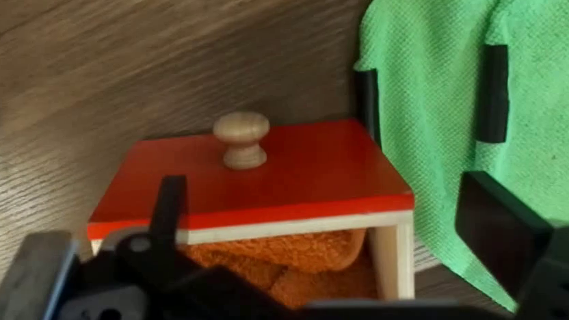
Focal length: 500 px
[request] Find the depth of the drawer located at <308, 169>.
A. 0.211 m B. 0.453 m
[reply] A
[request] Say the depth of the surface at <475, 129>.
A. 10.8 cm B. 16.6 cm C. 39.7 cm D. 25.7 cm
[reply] D
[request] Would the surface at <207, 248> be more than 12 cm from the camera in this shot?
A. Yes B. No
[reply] A
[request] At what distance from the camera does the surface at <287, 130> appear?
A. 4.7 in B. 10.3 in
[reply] B
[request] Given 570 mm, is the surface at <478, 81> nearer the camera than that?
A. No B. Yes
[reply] B
